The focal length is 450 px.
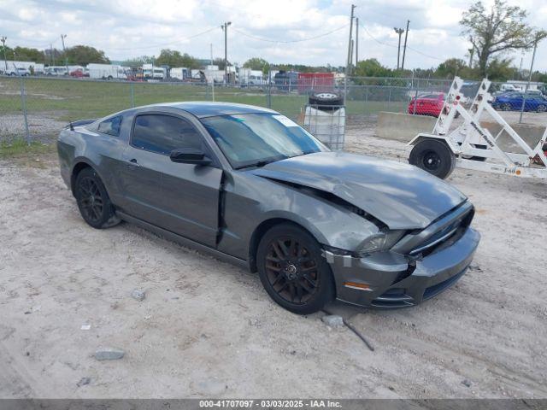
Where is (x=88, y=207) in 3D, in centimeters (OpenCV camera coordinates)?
(-224, 3, 542)

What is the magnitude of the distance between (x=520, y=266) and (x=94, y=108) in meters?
19.2

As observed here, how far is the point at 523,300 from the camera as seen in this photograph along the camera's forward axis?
3.95m

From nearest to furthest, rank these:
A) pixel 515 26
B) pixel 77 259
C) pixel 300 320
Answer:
pixel 300 320, pixel 77 259, pixel 515 26

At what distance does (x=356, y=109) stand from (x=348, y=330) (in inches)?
758

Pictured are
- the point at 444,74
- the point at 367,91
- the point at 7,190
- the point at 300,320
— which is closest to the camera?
the point at 300,320

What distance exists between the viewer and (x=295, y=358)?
10.1 feet

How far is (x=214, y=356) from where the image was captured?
122 inches

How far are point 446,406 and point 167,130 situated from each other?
3.41m

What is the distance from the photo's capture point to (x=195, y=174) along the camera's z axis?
4078 mm

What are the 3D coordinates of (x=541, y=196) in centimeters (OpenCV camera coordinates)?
(466, -16, 780)

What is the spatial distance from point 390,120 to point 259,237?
40.5ft

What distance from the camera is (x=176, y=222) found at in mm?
4344

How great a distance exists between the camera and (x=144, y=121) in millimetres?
4770

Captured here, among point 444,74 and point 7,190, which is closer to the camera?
point 7,190

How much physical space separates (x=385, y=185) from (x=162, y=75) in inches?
2416

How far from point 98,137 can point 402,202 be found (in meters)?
3.60

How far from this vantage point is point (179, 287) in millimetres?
4051

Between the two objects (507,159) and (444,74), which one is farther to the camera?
(444,74)

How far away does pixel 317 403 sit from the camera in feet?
8.78

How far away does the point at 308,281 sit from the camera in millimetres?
3426

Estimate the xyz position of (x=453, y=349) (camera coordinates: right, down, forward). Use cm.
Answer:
(129, 104, 322)

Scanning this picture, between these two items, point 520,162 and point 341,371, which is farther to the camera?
point 520,162
